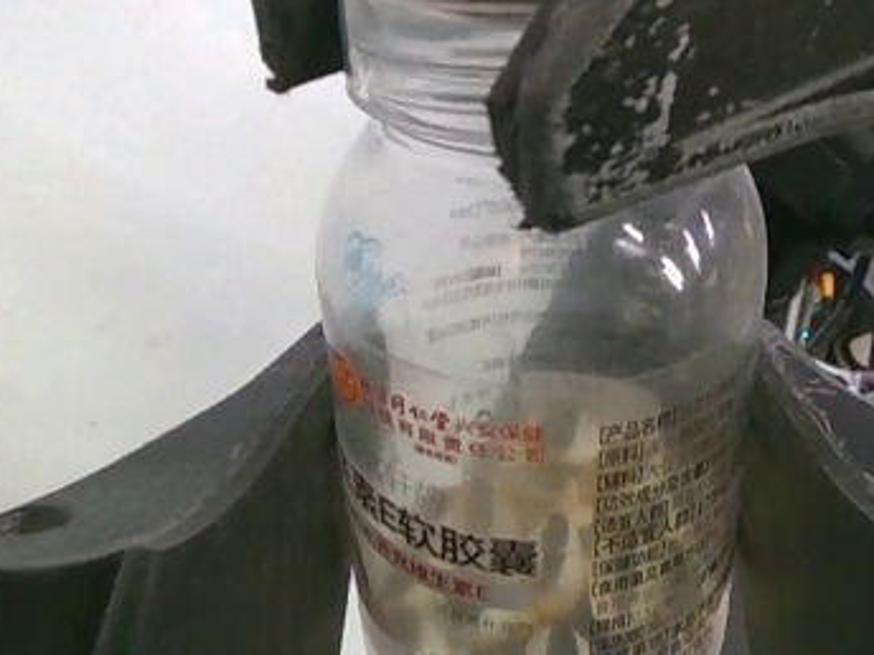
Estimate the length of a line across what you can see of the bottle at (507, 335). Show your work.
Physical size ≈ 4.7 cm
Edge pixels: (329, 335), (755, 335)
Size in the image = 755 - 329 = 426 px
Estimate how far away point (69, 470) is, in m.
0.359
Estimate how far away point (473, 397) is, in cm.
9.9
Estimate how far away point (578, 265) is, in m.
0.096
